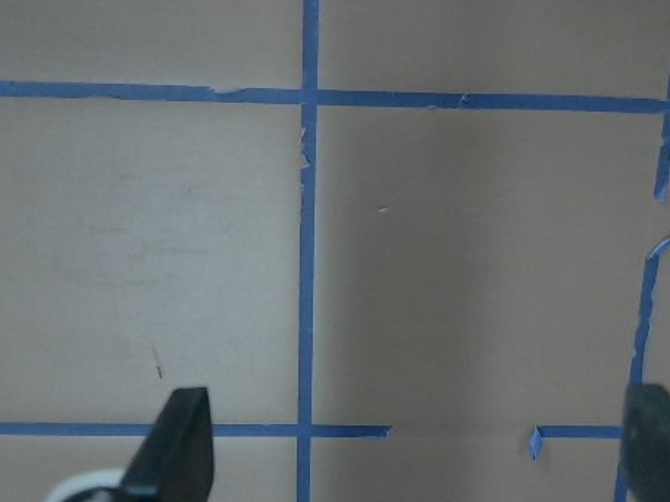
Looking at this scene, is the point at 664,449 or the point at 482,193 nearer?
the point at 664,449

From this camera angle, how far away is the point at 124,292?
0.478 metres

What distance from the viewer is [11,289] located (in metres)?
0.478

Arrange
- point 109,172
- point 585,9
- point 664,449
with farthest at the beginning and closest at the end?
point 109,172 → point 585,9 → point 664,449

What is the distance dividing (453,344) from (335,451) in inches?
4.64

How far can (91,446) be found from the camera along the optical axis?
50.7cm

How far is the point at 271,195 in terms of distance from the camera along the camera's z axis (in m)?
0.460

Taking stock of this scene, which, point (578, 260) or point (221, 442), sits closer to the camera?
point (578, 260)

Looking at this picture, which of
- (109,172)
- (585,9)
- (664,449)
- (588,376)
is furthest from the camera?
(588,376)

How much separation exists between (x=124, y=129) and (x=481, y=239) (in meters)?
0.247

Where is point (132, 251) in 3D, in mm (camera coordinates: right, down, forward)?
(-136, 0, 470)

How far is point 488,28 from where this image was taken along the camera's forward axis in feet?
1.416

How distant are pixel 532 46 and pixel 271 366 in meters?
0.280

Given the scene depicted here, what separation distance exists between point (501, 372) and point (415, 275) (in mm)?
97

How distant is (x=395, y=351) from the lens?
488 mm

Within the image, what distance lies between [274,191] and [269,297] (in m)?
0.074

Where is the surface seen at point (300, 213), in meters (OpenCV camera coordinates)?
(-0.023, -0.025, 0.463)

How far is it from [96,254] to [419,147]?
229 mm

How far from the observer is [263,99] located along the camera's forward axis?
1.457ft

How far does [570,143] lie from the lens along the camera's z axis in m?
0.449

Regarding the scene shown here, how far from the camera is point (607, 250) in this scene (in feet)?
1.535

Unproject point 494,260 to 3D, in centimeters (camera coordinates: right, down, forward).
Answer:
(11.0, 0.7, 47.0)

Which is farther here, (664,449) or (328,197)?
(328,197)
